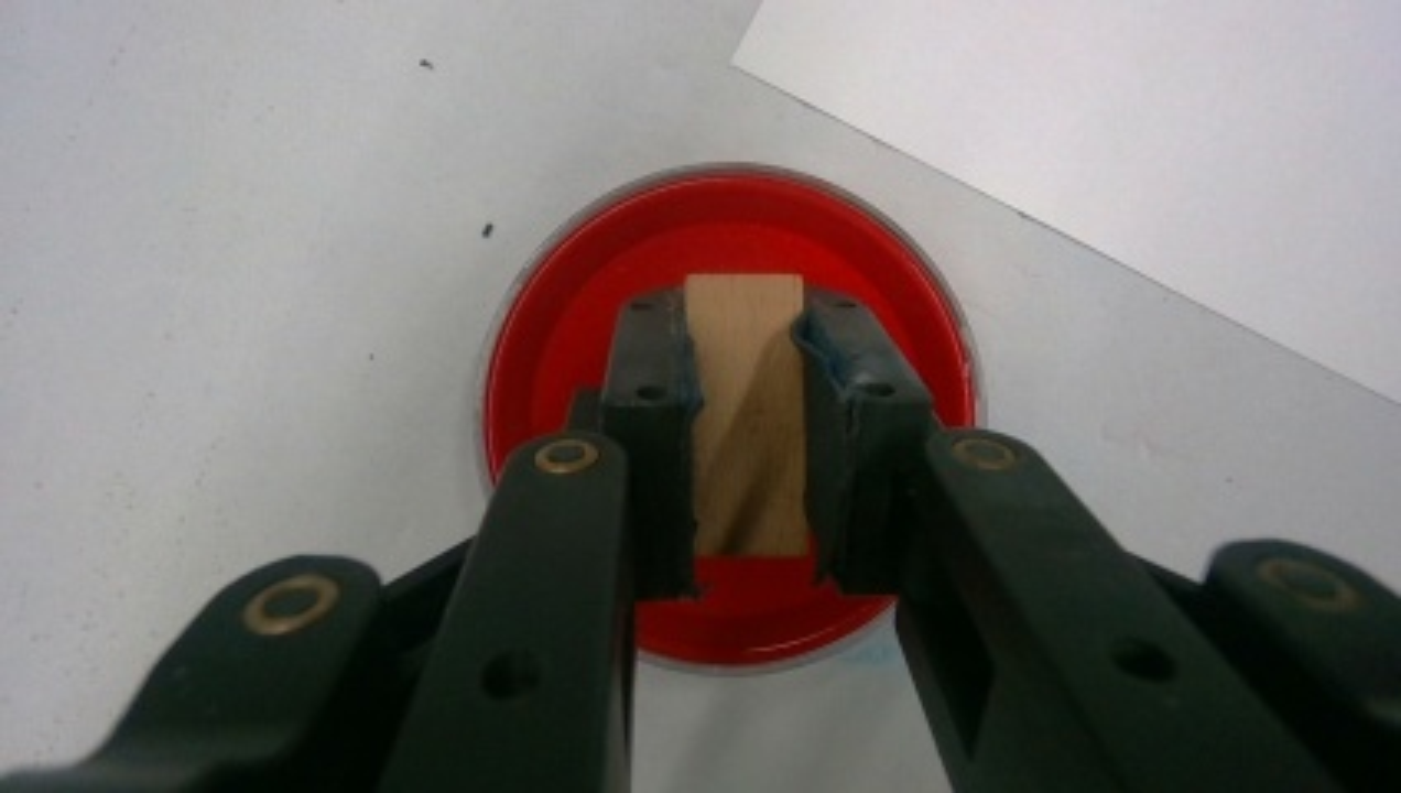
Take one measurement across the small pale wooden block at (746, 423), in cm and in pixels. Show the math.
Actual span ≈ 3.9 cm
Endpoints: (742, 274), (750, 551)
Span in the image = √((750 − 742)² + (551 − 274)²) = 277 px
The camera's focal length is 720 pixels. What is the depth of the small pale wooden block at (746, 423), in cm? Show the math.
Distance = focal length × actual span / span in the image = 720 × 3.9 / 277 = 10.1 cm
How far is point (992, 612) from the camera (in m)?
0.062
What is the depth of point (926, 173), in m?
0.123
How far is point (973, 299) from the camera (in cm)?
12.2
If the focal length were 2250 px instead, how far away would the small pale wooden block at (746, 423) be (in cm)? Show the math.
Distance = focal length × actual span / span in the image = 2250 × 3.9 / 277 = 31.7 cm
